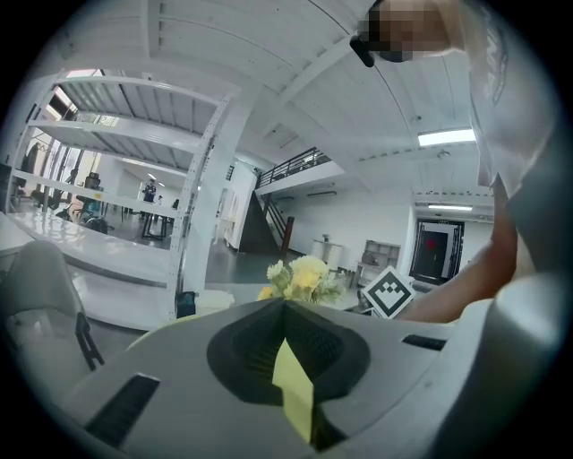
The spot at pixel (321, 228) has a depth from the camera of 4.50 metres.
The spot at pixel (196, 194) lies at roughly 1.16 metres from the camera.
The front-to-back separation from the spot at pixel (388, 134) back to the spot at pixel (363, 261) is 1.58 metres.
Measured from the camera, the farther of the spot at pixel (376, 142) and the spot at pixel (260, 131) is the spot at pixel (260, 131).
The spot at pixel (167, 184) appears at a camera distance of 4.63 metres.
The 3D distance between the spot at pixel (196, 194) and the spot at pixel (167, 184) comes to 5.77 metres.
